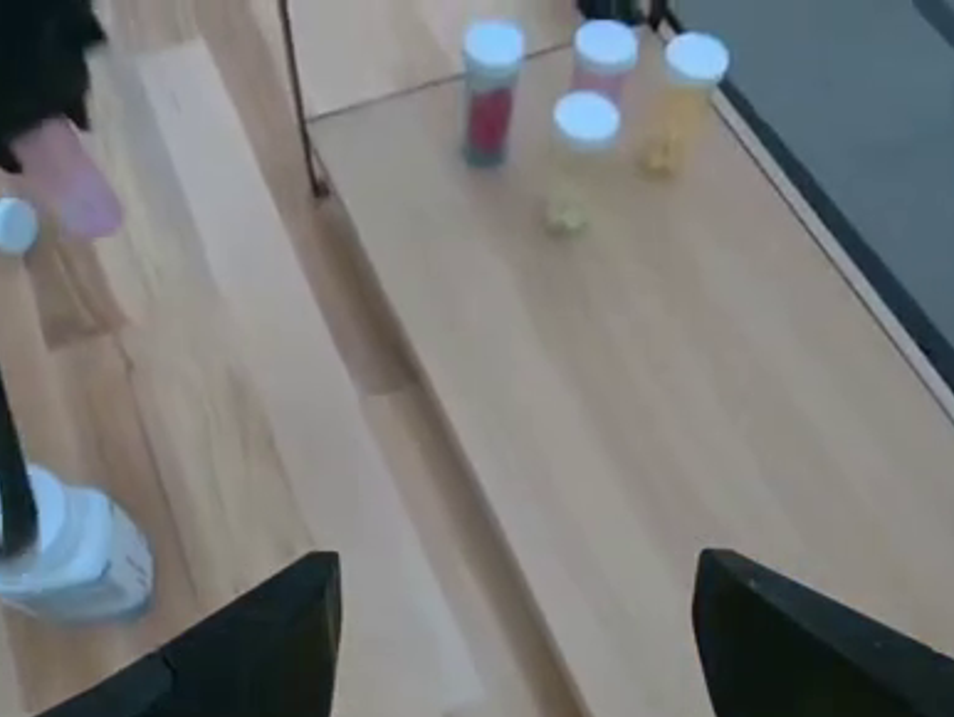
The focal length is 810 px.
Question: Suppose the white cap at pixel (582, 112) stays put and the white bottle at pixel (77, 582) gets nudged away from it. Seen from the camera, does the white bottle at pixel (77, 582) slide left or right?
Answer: left

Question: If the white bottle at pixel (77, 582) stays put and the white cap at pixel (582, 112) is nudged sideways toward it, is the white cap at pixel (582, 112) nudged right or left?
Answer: left

